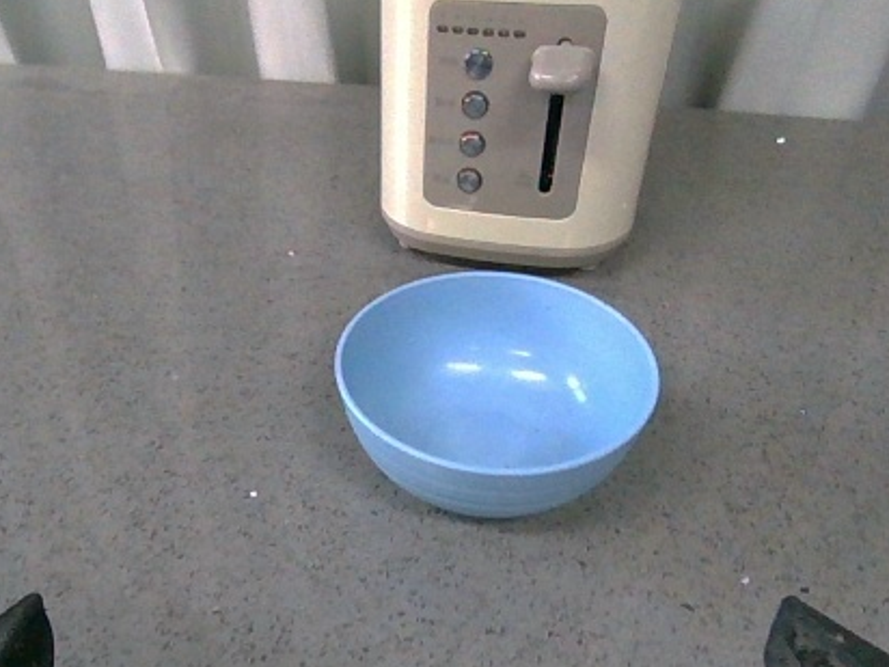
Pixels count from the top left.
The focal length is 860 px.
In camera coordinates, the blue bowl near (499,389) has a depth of 41.8 cm.
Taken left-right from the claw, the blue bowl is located 7.9 cm to the right.
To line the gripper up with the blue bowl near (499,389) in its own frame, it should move 7.9 cm to the right and 11.6 cm down.
